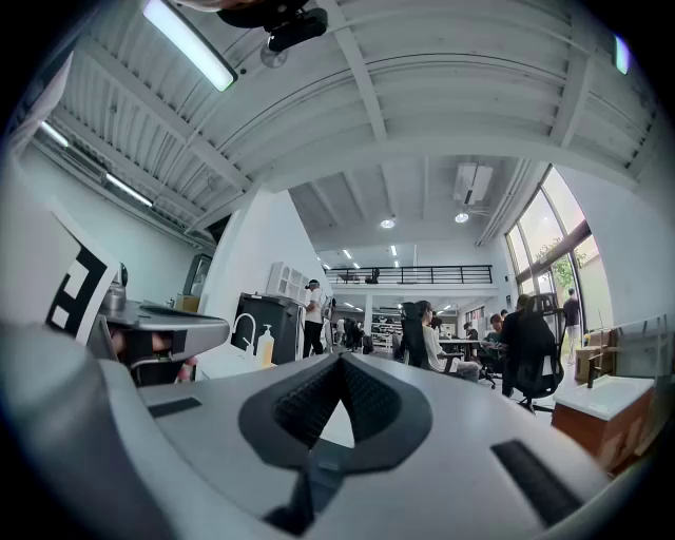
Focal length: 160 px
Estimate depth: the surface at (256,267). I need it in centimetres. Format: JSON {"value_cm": 258}
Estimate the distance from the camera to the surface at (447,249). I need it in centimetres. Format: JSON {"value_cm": 603}
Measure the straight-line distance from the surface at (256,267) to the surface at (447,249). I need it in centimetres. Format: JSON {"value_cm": 706}
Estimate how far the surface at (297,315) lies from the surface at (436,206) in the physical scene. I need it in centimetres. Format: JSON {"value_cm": 665}
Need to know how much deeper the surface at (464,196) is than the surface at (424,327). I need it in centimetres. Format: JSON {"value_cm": 244}
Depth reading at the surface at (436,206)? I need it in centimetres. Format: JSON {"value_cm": 555}
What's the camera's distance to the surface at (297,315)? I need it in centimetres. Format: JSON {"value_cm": 165}
